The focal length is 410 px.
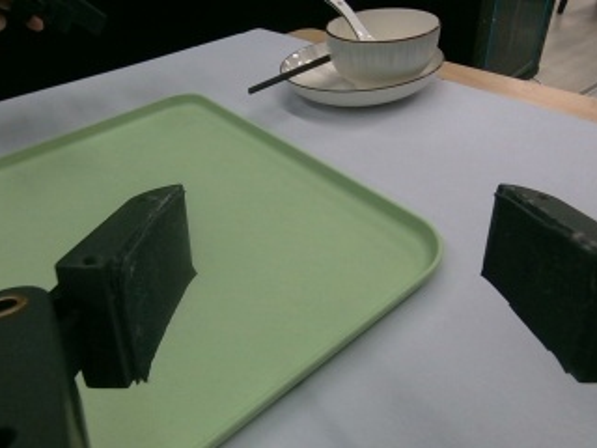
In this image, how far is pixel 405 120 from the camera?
38.9 centimetres

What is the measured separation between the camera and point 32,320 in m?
0.062

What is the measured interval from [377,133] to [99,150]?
0.901 feet

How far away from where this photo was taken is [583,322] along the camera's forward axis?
0.079 m

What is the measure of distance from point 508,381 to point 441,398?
0.106 ft

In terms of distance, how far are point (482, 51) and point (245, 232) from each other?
142.3cm

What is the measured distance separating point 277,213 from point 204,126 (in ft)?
0.585

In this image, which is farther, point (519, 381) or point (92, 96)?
point (92, 96)

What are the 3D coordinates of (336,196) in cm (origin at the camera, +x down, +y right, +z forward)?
(-2.0, 2.9, 30.2)

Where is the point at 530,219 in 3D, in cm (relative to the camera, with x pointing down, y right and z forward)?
(-0.1, 5.4, 9.2)

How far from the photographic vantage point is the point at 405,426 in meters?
0.173

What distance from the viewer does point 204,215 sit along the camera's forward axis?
30.7cm

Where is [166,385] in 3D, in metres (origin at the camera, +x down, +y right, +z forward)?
(0.080, -0.065, 0.205)

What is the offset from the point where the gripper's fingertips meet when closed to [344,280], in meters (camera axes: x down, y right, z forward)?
(0.027, 0.013, 0.127)

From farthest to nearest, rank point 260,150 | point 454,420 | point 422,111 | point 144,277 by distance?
point 422,111, point 260,150, point 454,420, point 144,277

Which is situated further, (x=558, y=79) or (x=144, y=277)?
(x=558, y=79)

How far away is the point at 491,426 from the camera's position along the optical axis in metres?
0.167

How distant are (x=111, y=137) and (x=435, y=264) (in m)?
0.363

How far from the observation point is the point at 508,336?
7.81 inches

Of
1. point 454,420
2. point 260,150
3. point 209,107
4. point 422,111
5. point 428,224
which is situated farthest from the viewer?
point 209,107

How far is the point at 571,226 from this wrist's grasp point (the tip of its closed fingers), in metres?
0.053

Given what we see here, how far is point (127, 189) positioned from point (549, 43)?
2.720 meters

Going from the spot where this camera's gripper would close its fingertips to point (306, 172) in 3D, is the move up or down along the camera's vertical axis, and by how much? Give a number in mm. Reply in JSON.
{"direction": "up", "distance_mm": 48}

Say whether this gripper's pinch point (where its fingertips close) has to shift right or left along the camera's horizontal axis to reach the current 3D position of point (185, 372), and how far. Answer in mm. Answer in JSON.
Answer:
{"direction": "left", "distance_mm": 71}

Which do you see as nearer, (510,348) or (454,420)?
(454,420)

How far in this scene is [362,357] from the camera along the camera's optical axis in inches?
7.98

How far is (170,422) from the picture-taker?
0.622ft
